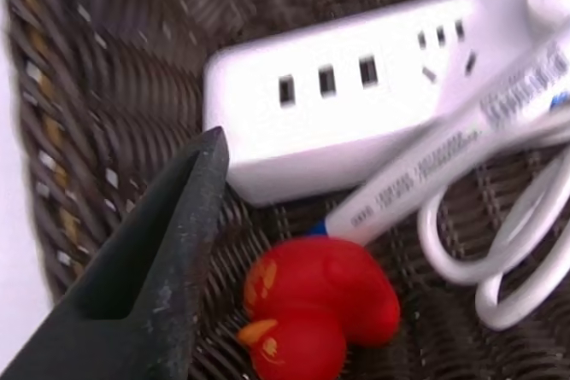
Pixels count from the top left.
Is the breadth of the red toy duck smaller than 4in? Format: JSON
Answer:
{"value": true}
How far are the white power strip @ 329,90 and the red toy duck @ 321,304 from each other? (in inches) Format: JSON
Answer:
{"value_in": 2.7}
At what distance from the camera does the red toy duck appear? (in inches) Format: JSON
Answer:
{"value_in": 6.5}
